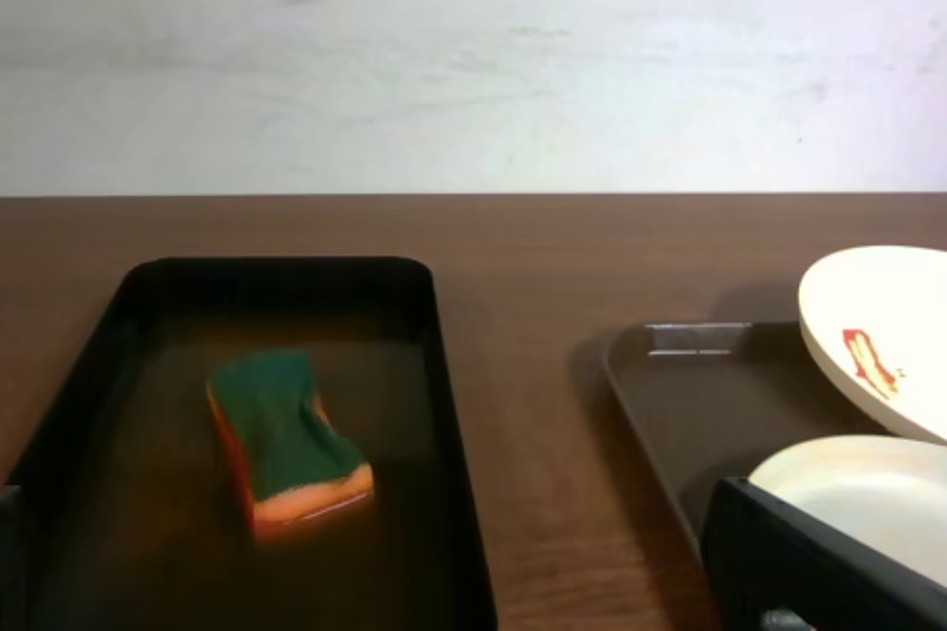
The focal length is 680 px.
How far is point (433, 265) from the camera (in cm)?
51.5
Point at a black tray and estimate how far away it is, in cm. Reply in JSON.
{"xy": [159, 577], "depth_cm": 27.4}
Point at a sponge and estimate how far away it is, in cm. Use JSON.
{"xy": [302, 475], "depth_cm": 29.8}
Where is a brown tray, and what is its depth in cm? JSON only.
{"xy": [729, 394], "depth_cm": 38.1}
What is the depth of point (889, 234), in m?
0.57
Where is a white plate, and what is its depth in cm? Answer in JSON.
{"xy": [937, 309], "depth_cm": 41.4}
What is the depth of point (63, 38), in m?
0.56
